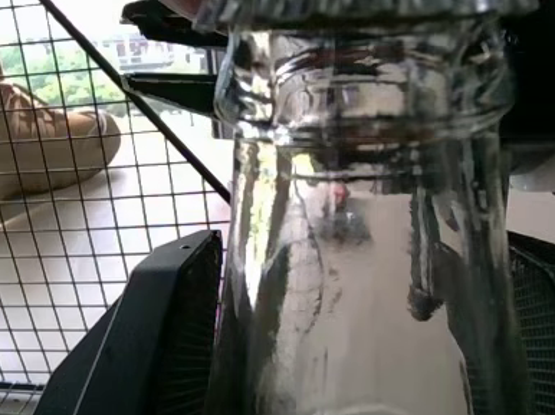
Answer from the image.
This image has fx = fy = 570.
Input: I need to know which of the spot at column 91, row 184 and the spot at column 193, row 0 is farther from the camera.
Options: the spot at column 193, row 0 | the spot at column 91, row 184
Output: the spot at column 91, row 184
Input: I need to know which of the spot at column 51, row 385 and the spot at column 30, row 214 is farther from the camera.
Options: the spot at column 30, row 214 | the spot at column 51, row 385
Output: the spot at column 30, row 214
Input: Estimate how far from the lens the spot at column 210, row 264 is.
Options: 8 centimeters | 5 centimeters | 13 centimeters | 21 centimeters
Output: 8 centimeters
